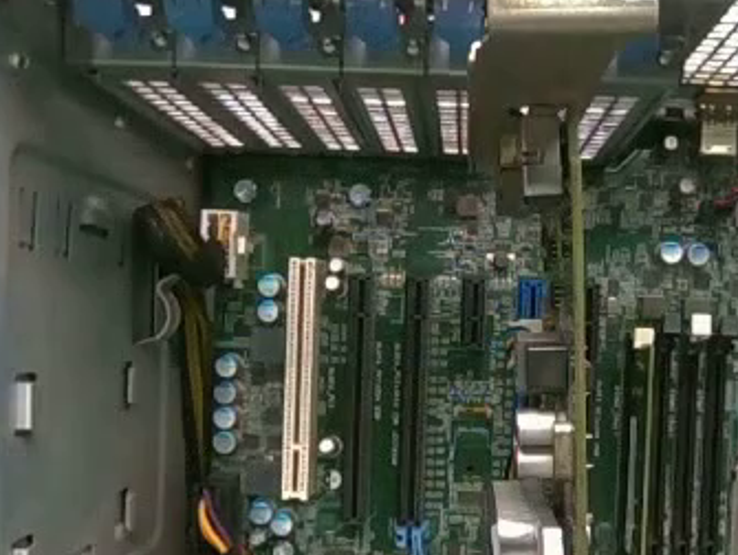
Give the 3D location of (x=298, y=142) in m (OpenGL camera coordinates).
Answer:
(-0.023, 0.045, -0.300)

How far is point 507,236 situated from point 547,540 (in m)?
0.191

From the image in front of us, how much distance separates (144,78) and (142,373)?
9.5 centimetres

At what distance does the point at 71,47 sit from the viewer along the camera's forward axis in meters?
0.222

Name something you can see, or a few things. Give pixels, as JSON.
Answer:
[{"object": "gpu", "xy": [543, 465]}]

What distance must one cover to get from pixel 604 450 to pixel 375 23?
0.586 feet

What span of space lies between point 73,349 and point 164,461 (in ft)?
0.252

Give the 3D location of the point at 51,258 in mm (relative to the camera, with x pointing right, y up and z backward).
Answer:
(-76, 4, -222)

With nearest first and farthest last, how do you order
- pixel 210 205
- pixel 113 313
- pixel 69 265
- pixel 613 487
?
pixel 69 265 < pixel 113 313 < pixel 613 487 < pixel 210 205

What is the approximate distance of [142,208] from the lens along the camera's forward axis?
263 millimetres

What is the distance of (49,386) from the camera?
221 mm

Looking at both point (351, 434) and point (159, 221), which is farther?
point (351, 434)

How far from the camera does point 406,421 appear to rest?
31.3cm

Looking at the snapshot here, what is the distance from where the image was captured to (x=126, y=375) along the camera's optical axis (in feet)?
0.881

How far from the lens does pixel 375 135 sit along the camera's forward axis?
11.24 inches

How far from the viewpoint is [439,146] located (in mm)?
295

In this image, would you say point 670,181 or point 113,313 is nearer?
point 113,313

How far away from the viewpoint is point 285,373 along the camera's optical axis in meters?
0.319
